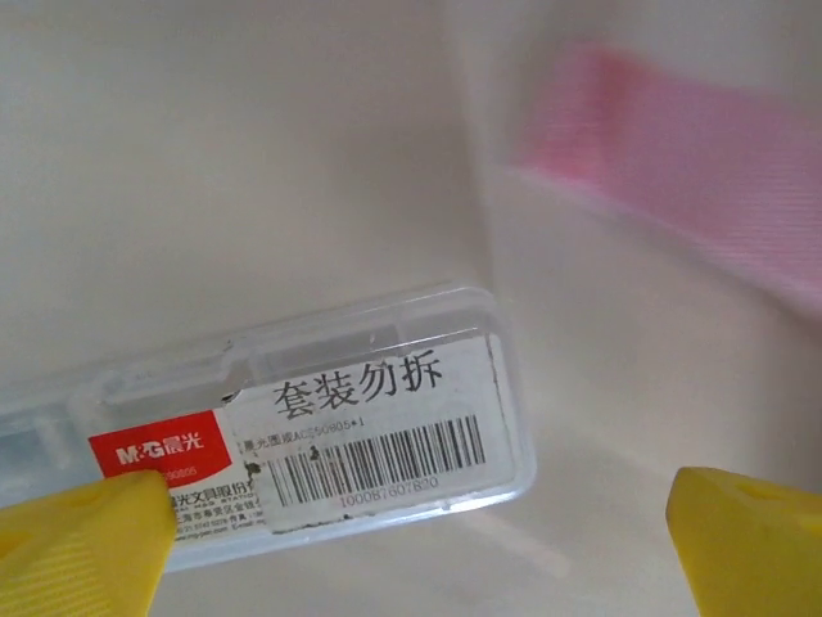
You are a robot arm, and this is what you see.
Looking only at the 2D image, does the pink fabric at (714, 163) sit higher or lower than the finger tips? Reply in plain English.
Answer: In the 2D image, the pink fabric at (714, 163) appears higher than the finger tips.
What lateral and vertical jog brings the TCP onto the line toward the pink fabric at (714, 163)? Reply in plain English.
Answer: To aim the arm at the pink fabric, jog it 6.0 cm to the right and 5.3 cm up.
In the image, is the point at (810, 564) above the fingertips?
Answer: No.
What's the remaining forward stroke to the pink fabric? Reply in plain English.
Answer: Along where the gripper points, the separation between its tips and the pink fabric is 3.8 cm.
